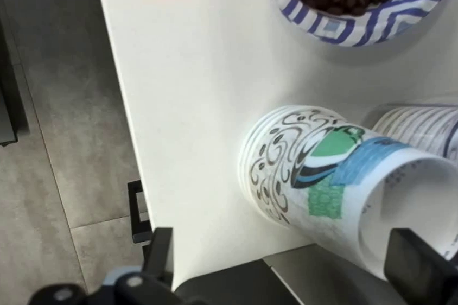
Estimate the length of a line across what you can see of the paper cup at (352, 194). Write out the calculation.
True size ≈ 6.3 cm
Opposite edges: (330, 250), (377, 134)
Size in the image = √((377 − 330)² + (250 − 134)²) = 125 px
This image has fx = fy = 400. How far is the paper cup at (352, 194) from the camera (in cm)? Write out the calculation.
Depth = focal length × true size / size in the image = 400 × 6.3 / 125 = 20.2 cm
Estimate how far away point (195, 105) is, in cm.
28.1
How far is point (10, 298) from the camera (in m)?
1.203
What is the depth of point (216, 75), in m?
0.278
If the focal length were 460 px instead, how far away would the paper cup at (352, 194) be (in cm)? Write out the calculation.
Depth = focal length × true size / size in the image = 460 × 6.3 / 125 = 23.2 cm
